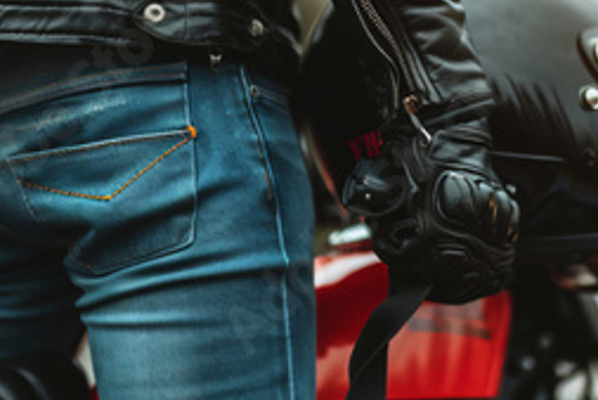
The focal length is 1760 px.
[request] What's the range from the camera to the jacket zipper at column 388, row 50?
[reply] 1.30m
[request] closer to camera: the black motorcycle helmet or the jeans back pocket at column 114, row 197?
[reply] the jeans back pocket
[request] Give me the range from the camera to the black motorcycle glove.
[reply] 1.27m
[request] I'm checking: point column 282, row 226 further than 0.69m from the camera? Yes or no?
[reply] yes
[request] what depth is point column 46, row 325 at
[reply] 1.40m
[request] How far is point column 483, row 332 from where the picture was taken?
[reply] 1.59m
